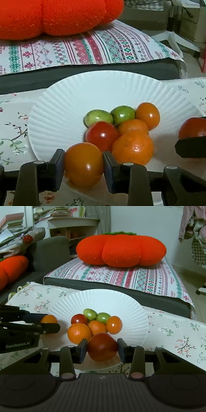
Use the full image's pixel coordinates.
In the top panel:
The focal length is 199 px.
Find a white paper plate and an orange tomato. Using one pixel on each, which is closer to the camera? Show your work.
White paper plate: at (110, 95), depth ≈ 28.8 cm
Orange tomato: at (84, 164), depth ≈ 13.9 cm
Depths: 13.9 < 28.8
Closer: orange tomato
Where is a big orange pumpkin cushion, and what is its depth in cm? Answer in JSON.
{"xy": [44, 7], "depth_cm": 30.9}
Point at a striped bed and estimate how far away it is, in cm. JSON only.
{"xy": [47, 55], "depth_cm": 34.3}
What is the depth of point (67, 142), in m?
0.215
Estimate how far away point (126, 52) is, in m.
0.382
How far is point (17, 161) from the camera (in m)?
0.214
